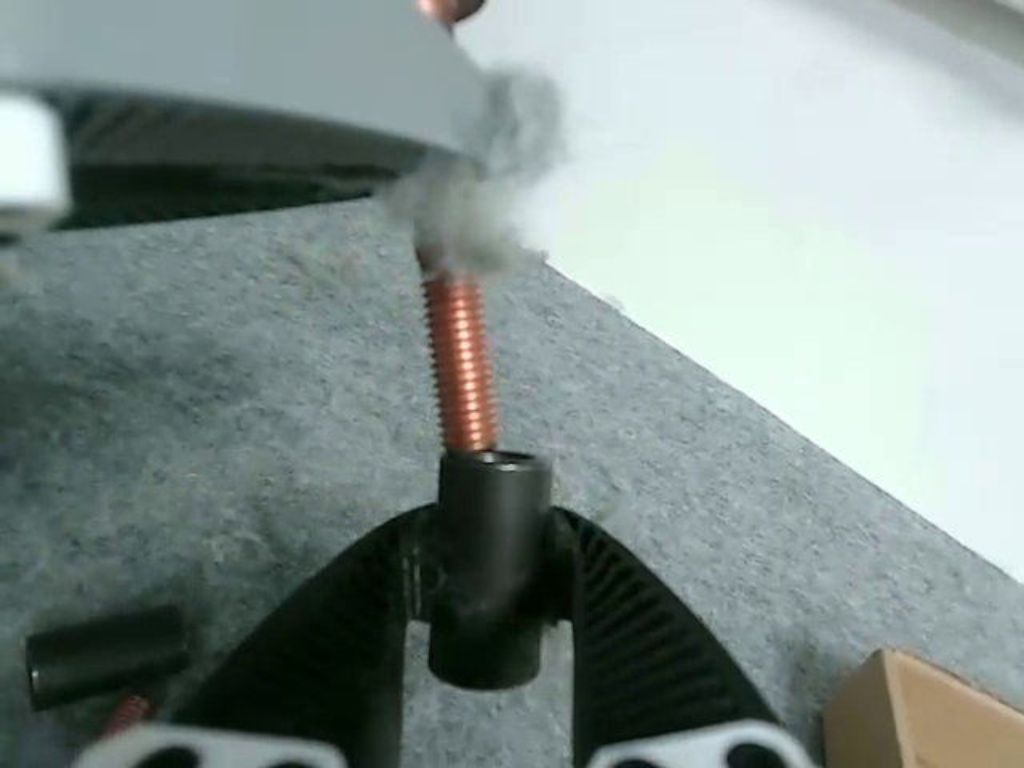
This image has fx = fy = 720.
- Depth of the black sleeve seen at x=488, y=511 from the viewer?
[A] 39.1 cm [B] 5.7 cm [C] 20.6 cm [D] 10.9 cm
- [D]
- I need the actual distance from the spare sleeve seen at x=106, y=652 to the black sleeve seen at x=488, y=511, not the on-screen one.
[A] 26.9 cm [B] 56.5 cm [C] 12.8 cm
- [C]
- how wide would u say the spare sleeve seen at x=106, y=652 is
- 2.0 cm
